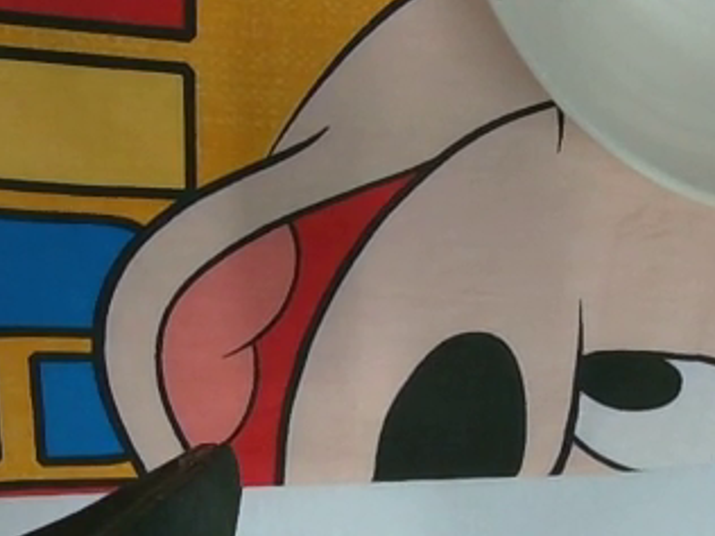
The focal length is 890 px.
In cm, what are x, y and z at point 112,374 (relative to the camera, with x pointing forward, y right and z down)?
(20.5, -5.4, 2.4)

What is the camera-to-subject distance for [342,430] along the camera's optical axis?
0.221 meters

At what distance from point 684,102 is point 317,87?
0.278 feet

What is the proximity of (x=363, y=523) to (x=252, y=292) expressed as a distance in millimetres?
71

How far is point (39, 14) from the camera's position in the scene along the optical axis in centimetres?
18.1

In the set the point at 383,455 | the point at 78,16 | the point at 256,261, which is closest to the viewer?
the point at 78,16

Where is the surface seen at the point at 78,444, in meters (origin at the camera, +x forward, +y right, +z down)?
(0.208, -0.063, 0.041)

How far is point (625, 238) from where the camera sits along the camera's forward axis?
0.220 m

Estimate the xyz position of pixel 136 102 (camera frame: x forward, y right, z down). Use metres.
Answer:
(0.189, -0.044, -0.033)

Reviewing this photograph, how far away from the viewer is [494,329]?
0.221 meters

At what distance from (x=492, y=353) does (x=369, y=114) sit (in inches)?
2.67

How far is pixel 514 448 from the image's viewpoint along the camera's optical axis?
0.764 feet

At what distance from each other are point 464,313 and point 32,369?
9.9 centimetres

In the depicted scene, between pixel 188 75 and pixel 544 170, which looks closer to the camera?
pixel 188 75

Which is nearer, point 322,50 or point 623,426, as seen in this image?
point 322,50

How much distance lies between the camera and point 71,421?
20.6 centimetres

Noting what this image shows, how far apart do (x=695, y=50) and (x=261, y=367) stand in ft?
0.414

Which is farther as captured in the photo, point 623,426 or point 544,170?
point 623,426

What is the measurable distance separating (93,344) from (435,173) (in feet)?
0.279

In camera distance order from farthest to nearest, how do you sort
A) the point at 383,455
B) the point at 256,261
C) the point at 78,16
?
the point at 383,455 > the point at 256,261 > the point at 78,16

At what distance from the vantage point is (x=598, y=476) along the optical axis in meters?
0.242

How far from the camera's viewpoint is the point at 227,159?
0.642 ft

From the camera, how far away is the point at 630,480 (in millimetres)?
245
